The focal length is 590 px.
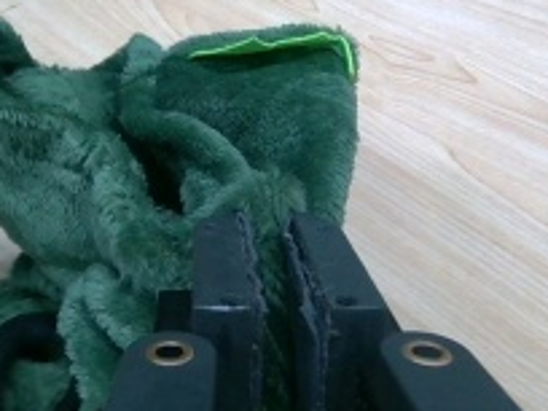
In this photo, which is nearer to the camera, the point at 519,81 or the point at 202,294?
the point at 202,294

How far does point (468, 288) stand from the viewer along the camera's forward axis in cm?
22.1

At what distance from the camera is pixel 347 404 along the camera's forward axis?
0.257ft

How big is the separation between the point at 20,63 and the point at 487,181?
0.621 ft

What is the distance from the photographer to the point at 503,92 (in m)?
0.292

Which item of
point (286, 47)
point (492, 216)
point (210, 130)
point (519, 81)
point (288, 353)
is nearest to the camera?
point (288, 353)

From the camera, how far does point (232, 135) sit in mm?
135

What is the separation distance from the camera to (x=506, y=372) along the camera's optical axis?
0.655 ft

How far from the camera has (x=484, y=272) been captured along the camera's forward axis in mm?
225

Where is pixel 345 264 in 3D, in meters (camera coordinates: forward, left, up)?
(0.087, -0.010, -0.009)

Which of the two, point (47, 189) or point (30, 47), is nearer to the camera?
point (47, 189)

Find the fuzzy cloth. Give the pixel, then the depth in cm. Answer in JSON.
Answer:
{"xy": [87, 184], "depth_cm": 12.6}

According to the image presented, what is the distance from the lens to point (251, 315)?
0.076 meters

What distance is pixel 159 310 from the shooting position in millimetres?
82

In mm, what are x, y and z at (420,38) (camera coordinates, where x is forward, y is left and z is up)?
(322, -76, 88)

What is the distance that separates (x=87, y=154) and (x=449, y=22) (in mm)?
259

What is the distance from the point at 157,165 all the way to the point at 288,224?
4.7cm

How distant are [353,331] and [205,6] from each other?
0.304 m
